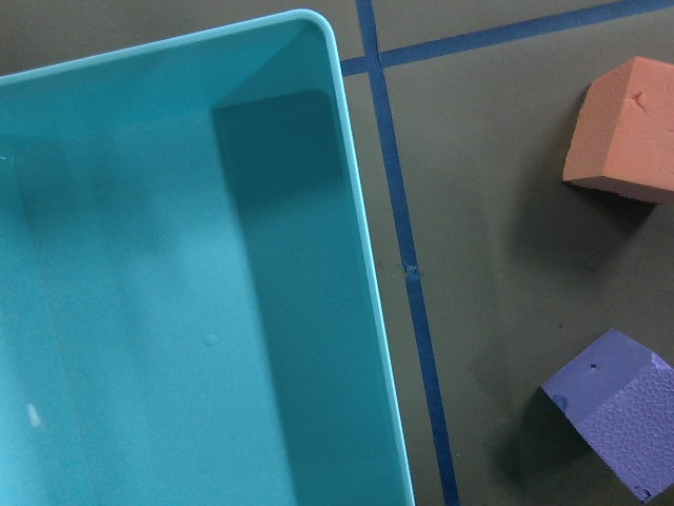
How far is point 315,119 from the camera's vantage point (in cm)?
31.5

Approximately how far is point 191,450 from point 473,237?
246 mm

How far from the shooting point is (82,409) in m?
0.351

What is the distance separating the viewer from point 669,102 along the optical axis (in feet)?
0.805

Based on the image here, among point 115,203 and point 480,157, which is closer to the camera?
point 480,157

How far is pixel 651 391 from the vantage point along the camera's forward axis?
10.40 inches

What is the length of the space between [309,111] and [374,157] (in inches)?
2.02

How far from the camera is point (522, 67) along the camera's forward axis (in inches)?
11.91

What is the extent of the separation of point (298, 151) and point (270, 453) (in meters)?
0.210

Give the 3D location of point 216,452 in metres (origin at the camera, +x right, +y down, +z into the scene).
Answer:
(-0.086, 0.140, 0.347)

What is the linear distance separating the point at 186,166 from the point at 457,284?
0.195m

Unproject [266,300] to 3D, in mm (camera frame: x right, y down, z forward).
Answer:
(-48, 31, 332)

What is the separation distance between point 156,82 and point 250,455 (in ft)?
0.822

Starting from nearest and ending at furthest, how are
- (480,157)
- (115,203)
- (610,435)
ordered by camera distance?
1. (610,435)
2. (480,157)
3. (115,203)

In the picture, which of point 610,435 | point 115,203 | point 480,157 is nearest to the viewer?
point 610,435

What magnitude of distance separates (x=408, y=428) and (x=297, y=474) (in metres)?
0.085

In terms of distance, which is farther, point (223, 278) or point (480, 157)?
point (223, 278)

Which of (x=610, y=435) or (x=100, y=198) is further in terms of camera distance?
(x=100, y=198)

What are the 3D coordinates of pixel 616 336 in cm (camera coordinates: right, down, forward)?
(17.4, 5.1, 30.5)

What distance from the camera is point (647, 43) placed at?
0.969 ft

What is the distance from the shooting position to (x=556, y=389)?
312 millimetres

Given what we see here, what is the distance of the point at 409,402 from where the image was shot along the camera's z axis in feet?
1.095

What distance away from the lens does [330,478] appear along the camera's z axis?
0.344 meters
